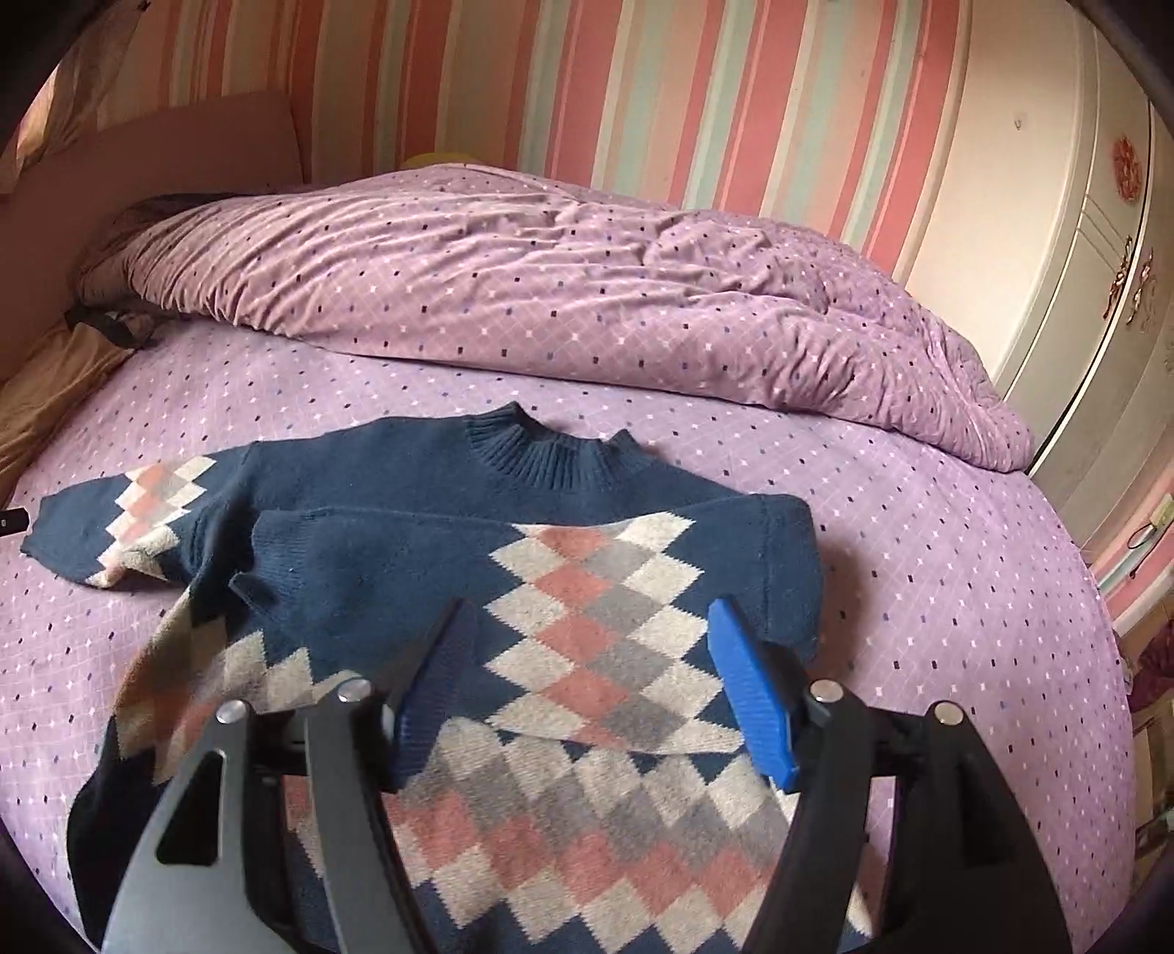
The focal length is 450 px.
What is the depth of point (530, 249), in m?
0.540
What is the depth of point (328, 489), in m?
0.347
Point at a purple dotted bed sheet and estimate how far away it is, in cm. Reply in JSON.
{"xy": [960, 591], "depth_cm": 36.5}
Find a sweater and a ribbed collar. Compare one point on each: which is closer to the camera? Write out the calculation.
Sweater: at (585, 803), depth ≈ 21.6 cm
Ribbed collar: at (507, 439), depth ≈ 40.6 cm
Comparison: 21.6 < 40.6
Answer: sweater
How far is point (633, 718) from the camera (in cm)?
24.6
